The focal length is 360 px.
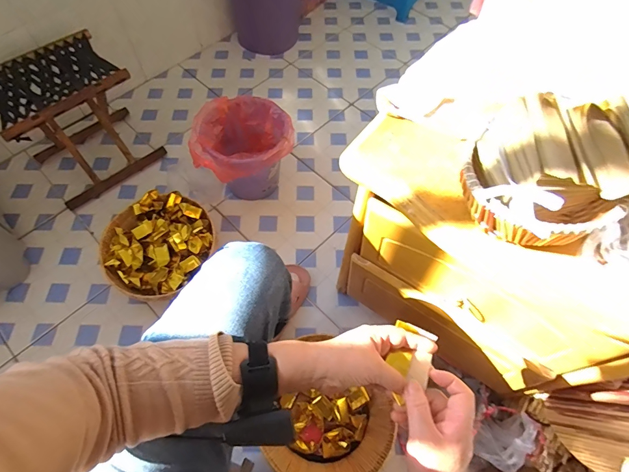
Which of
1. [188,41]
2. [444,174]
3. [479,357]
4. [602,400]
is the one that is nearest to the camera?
[444,174]

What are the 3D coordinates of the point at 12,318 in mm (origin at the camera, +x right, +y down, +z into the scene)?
(-788, 215, 910)

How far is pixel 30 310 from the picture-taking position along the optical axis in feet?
2.997

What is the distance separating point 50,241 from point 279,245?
666mm

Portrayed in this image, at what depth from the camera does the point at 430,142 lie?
0.522 metres

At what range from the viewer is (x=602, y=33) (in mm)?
416

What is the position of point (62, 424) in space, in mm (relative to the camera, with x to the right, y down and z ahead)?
(-182, 135, 252)

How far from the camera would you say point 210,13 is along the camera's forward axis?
134.6cm

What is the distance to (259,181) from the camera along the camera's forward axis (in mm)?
994

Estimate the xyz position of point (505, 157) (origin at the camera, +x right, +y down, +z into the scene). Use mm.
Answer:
(203, -83, 401)

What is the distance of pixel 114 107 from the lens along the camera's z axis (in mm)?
1286

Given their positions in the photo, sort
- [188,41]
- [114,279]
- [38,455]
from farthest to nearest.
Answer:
[188,41]
[114,279]
[38,455]

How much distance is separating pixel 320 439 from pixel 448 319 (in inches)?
14.94

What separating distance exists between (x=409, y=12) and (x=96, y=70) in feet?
4.047

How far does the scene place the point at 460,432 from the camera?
371mm

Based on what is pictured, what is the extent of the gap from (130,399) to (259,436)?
13.0 centimetres

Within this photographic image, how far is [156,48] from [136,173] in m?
0.519

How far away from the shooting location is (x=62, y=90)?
902mm

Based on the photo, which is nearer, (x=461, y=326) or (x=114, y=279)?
(x=461, y=326)

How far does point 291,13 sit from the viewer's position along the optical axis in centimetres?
142.2

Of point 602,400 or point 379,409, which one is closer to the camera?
point 602,400

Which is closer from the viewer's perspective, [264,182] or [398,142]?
[398,142]

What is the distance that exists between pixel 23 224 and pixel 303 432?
976 millimetres
